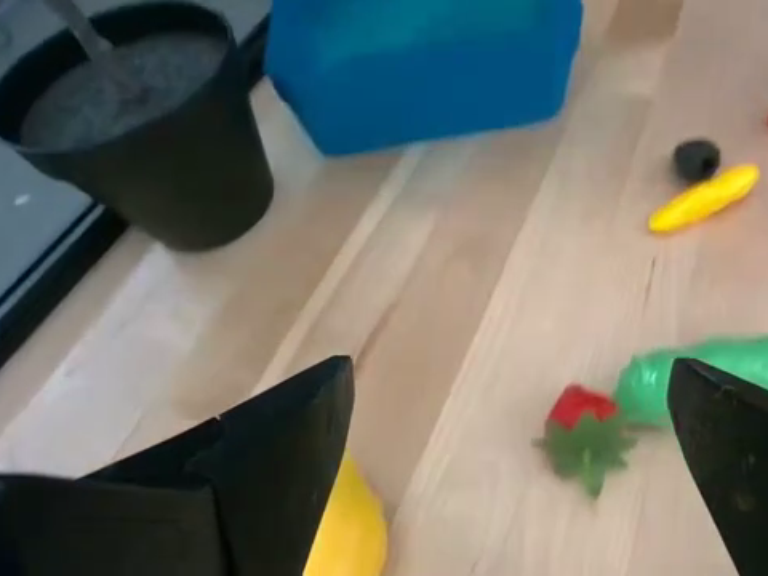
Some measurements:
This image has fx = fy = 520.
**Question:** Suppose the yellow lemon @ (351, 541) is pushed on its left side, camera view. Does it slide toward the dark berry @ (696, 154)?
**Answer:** Yes.

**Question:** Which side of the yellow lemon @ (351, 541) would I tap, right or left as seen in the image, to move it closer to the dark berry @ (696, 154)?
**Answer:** Left.

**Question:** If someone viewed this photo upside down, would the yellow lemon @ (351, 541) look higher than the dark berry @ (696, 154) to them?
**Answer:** Yes.

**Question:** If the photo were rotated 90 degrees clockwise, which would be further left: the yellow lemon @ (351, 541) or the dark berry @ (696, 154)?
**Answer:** The yellow lemon.

